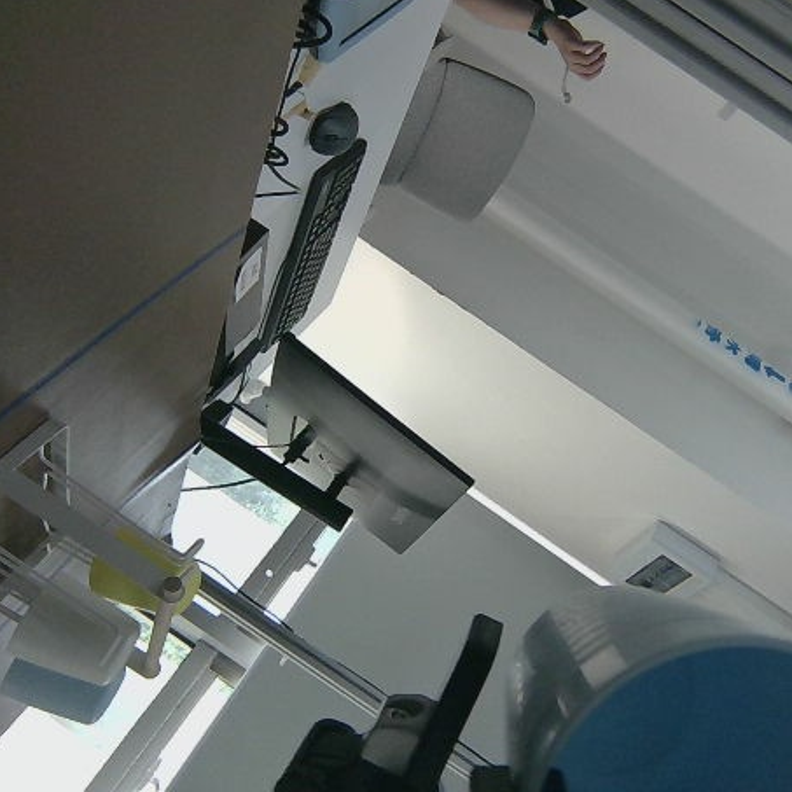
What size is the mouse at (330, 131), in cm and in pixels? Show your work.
True span ≈ 7.8 cm
Edge pixels: (313, 149), (352, 111)
Span in the image = √((352 - 313)² + (149 - 111)²) = 54 px
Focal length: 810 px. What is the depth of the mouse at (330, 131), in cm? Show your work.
Distance from the camera = focal length · true span / span in the image = 810 · 7.8 / 54 = 117.0 cm
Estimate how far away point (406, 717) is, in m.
0.220
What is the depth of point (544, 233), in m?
2.560
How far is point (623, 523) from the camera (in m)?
2.754
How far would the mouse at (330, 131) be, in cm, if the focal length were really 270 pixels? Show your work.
Distance from the camera = focal length · true span / span in the image = 270 · 7.8 / 54 = 39.0 cm
